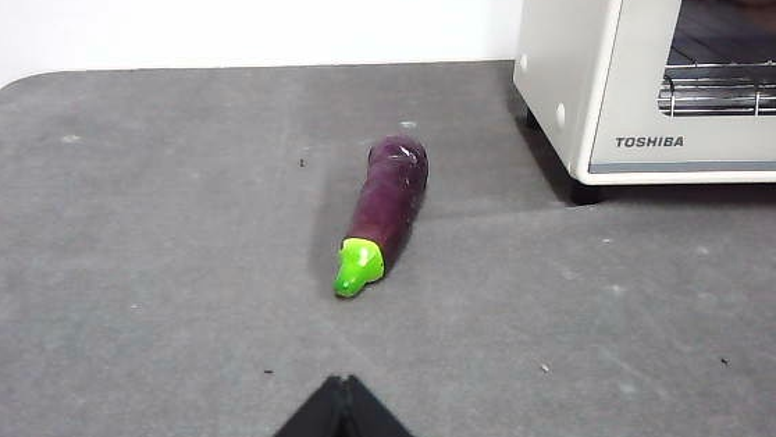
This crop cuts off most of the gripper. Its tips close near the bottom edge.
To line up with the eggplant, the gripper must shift right.
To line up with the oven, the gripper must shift right.
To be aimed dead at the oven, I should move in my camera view up.
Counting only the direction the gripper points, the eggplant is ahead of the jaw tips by 26cm.
